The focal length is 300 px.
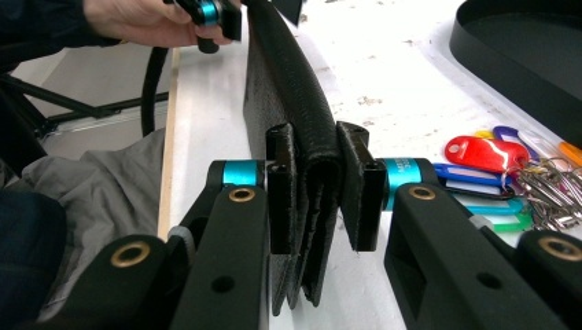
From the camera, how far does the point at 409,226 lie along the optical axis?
68mm

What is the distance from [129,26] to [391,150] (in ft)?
0.97

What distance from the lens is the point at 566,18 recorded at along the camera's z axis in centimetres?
30.7

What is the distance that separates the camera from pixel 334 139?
0.332 ft

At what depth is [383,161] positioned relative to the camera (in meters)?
0.09

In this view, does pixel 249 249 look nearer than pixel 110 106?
Yes

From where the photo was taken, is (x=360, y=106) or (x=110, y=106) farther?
(x=110, y=106)

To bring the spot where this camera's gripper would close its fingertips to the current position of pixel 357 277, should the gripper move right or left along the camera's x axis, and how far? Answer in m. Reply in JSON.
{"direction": "right", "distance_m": 0.027}

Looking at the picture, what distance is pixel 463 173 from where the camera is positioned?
0.605 ft

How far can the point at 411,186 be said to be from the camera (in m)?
0.08

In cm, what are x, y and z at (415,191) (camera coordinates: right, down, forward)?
(3.2, 0.7, 7.6)

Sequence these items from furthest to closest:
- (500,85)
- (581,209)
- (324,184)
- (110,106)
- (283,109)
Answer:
(110,106) → (500,85) → (581,209) → (283,109) → (324,184)

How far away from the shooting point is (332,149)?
9.7 cm

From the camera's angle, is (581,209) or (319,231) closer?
(319,231)

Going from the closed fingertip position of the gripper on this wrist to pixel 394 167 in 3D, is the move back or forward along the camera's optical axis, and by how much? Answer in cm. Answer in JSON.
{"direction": "back", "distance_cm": 2.4}

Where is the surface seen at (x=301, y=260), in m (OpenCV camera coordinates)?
(0.004, 0.037, 0.116)

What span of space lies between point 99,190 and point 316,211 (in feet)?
1.07

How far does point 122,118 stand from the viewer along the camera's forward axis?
4.382ft

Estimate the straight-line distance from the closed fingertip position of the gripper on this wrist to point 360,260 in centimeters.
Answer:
7.8

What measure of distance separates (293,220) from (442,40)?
1.048 feet

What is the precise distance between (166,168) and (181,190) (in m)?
0.03

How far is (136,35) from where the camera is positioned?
323 millimetres

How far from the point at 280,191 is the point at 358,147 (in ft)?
0.09

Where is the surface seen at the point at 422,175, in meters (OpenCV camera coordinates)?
(0.038, 0.003, 0.086)

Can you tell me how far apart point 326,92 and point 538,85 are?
6.30 inches

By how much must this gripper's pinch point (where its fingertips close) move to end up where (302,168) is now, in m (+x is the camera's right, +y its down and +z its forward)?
(-0.005, -0.005, -0.017)

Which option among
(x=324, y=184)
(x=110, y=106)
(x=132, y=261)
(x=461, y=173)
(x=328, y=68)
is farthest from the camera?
(x=110, y=106)
